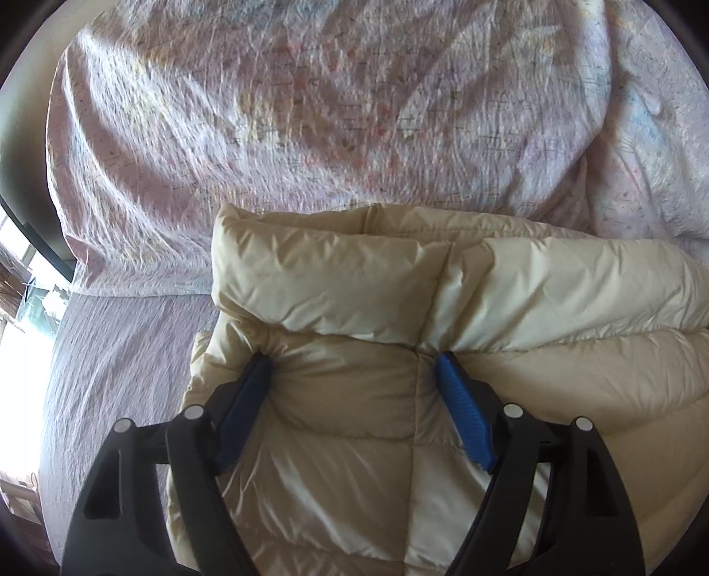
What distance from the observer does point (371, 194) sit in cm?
13.8

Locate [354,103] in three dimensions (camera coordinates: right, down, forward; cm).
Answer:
(0.0, -9.0, 10.9)

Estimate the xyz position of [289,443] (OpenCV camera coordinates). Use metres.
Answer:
(-0.027, 0.064, 0.098)

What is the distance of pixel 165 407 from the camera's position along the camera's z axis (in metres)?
0.14

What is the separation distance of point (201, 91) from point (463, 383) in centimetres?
18.3

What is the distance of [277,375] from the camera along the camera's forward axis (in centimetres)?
11.0

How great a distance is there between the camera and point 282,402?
10.6 cm

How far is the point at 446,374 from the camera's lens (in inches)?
3.96

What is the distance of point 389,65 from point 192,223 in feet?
0.53

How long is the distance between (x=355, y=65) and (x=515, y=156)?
9.7cm

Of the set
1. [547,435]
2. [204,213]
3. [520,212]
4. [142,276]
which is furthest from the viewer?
[142,276]

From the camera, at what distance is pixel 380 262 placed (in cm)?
9.8

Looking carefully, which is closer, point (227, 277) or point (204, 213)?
point (227, 277)

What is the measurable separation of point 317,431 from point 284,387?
23 millimetres

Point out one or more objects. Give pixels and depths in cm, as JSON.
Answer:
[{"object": "pale floral duvet", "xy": [333, 111], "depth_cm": 11.1}]

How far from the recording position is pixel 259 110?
0.351 feet

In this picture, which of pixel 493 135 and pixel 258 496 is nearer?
pixel 258 496

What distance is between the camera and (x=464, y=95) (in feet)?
0.35
